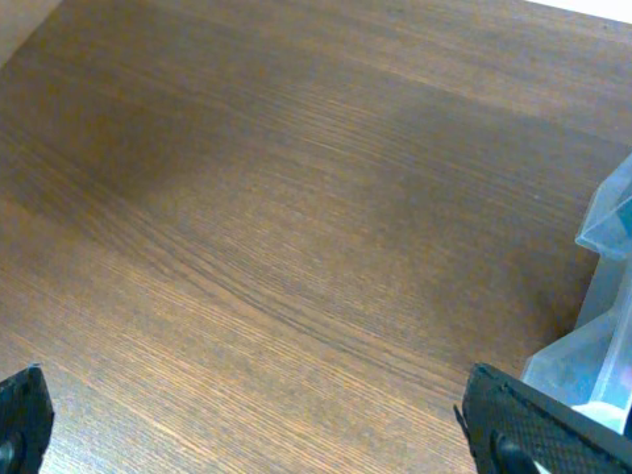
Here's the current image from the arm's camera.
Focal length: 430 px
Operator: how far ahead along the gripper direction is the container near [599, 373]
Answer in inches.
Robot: About 2.7 in.
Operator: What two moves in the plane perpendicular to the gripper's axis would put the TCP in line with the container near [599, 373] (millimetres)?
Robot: Move 147 mm right and 61 mm down.
